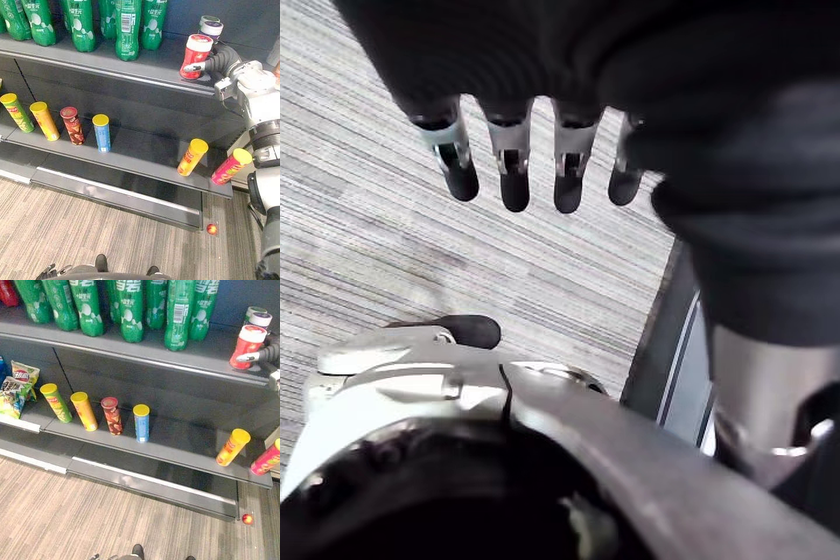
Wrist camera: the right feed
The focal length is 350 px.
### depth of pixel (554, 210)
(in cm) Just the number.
65.3

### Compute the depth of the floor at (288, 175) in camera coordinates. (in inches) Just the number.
20.4

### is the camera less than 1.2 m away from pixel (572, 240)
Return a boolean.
true

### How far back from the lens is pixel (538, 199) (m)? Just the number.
0.644

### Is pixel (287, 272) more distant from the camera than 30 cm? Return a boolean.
true

